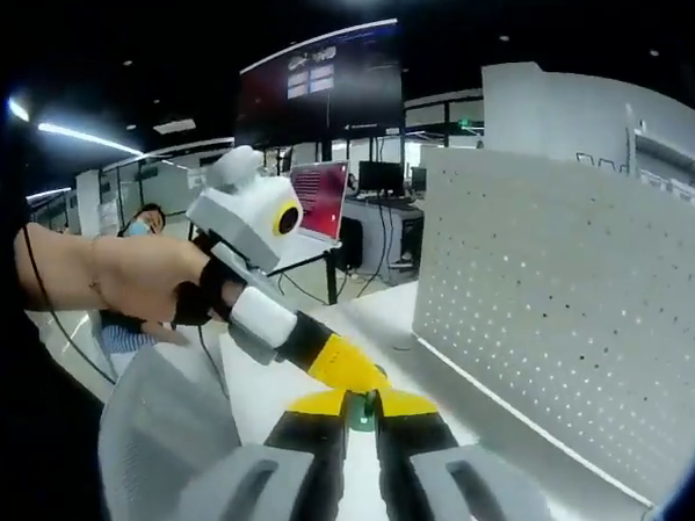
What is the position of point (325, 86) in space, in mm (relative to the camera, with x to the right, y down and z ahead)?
(-65, -472, 540)

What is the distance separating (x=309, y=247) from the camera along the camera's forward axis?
0.71 metres

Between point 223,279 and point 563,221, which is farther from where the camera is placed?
point 563,221

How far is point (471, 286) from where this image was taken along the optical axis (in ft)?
1.12

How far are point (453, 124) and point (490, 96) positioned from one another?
128.5cm

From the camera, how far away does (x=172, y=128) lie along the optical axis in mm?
3866

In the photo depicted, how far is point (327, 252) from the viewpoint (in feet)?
2.23

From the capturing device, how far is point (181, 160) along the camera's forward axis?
4573 mm

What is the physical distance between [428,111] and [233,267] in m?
4.61

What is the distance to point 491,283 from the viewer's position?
1.008ft

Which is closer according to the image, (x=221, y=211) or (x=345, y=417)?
(x=345, y=417)

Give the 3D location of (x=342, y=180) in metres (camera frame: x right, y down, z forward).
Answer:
(-0.014, -0.225, 0.665)

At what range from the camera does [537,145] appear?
1.75 m

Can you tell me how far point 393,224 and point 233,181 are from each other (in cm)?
237.2

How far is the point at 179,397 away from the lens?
236 mm

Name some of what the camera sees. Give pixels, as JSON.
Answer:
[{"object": "pegboard", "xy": [576, 302]}, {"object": "small green hook", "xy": [367, 407]}]

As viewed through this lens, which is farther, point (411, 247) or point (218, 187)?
point (411, 247)

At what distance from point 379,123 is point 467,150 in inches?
11.18
